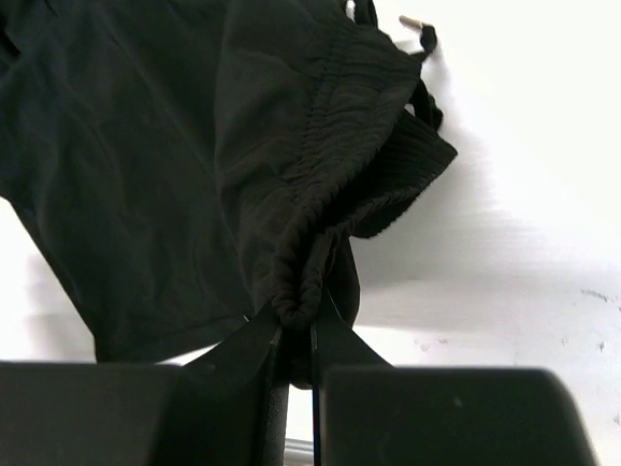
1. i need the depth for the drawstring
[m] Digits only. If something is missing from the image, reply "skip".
0.247
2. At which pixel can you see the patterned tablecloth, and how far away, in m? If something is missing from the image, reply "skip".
skip
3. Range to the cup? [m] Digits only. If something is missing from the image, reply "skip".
skip
